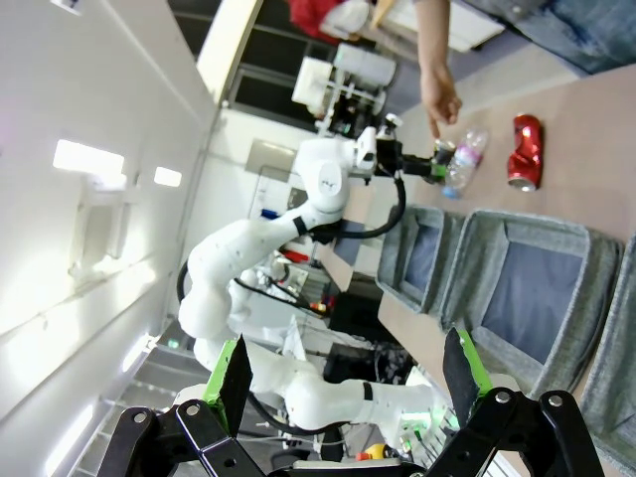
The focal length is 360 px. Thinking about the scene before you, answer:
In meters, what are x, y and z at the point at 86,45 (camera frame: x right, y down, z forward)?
(-1.456, -1.283, 1.738)

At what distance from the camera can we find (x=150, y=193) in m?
3.426

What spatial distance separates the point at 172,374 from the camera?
12.804 ft

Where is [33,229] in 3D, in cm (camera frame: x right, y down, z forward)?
(-166.0, -10.6, 168.8)

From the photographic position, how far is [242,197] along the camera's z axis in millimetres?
4785

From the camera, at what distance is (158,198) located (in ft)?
12.085

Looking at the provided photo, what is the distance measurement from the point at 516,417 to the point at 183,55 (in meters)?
4.033

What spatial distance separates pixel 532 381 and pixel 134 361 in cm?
410.2

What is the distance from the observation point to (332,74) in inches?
155.94

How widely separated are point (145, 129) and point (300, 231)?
9.347 feet

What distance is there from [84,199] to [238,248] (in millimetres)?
2143

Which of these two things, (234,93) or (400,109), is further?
(234,93)

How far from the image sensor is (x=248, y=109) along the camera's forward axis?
4.686 metres

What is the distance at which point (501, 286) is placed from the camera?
1.849 ft

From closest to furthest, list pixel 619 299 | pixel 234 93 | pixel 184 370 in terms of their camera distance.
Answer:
pixel 619 299
pixel 184 370
pixel 234 93

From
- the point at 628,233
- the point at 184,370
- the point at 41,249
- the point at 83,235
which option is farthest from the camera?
the point at 184,370

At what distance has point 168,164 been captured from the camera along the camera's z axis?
3.736 m

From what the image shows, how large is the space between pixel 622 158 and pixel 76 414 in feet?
11.357

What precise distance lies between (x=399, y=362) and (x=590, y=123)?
2.505 m

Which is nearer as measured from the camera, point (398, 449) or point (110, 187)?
point (398, 449)

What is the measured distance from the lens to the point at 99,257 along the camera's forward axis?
261.2cm

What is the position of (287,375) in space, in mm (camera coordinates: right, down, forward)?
(-71, 317, 867)

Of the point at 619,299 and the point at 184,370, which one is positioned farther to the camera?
the point at 184,370
